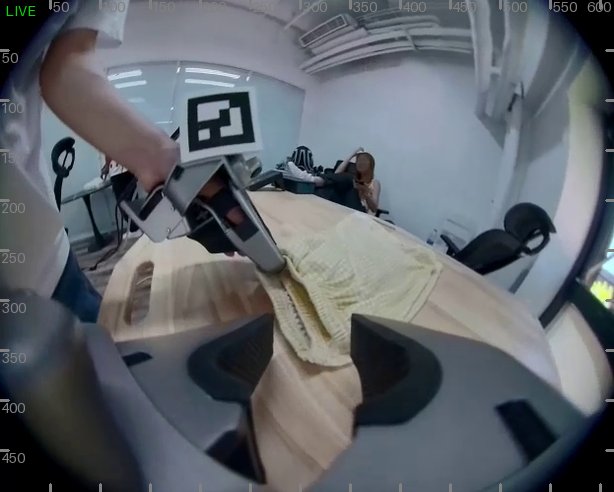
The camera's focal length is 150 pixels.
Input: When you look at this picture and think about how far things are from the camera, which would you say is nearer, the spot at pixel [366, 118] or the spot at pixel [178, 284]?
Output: the spot at pixel [178, 284]
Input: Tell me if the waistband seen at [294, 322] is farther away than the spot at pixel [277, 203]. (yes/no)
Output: no
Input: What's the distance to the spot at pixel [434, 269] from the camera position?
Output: 259 mm
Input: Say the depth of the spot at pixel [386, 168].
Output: 1619 mm
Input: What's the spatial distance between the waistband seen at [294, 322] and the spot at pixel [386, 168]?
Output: 2095 mm
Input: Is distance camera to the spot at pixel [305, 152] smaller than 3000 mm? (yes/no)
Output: yes
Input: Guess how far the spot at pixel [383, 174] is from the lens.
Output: 1663 mm
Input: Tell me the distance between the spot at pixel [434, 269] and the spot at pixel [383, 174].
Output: 1853 mm
